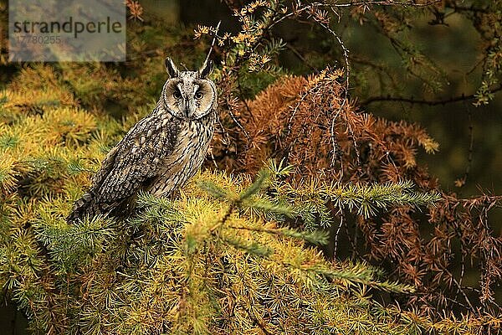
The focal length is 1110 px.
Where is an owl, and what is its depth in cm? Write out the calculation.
Position in the image: (156, 146)
Edges: (73, 220), (212, 63)
Size in pixels = √((212 - 73)² + (220 - 63)²) = 210 px
Physical size ≈ 32.0 cm
Distance from the camera = focal length · physical size / size in pixels = 1110 · 32.0 / 210 = 169.1 cm
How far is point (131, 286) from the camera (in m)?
1.509
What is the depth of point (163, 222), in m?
1.491
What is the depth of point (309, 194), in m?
1.584
